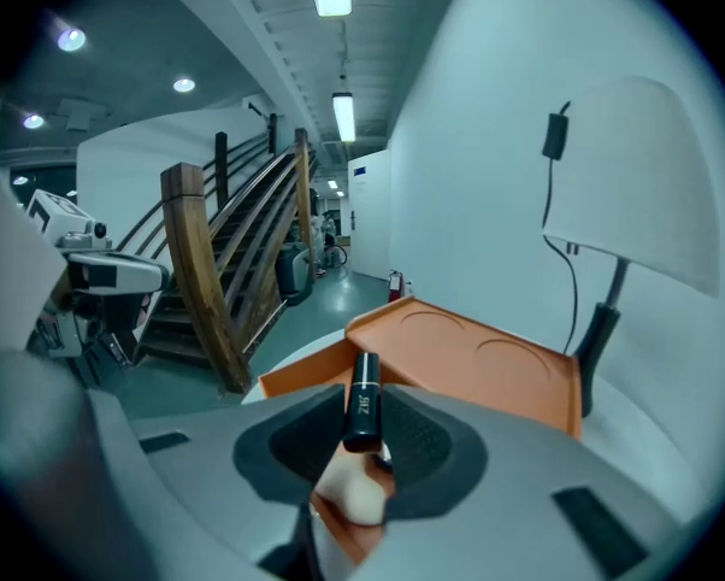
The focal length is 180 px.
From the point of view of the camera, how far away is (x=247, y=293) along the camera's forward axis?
134.2 centimetres

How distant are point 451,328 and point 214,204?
3.39 m

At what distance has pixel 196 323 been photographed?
2.506 ft

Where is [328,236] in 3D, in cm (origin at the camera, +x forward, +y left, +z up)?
(382.2, 74.5, 116.4)

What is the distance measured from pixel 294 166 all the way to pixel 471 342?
9.373ft

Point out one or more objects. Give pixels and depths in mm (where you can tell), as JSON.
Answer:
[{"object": "box", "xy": [484, 368], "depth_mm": 149}, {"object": "black makeup tube", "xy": [363, 398]}]

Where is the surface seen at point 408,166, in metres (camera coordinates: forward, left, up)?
(1.443, -0.418, 1.125)

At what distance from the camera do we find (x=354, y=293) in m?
2.50

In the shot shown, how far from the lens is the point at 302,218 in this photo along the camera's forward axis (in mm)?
2480

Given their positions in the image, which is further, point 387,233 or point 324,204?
point 324,204

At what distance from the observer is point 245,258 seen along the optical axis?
1192 millimetres

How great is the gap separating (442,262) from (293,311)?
1.69 m

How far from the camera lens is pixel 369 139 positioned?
2.50 metres

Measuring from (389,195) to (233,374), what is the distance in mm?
2630

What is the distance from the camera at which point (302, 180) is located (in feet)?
7.46

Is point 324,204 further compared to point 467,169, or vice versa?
point 324,204

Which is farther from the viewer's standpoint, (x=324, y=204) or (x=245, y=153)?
(x=324, y=204)

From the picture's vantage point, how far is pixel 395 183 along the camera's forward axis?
203.3 centimetres
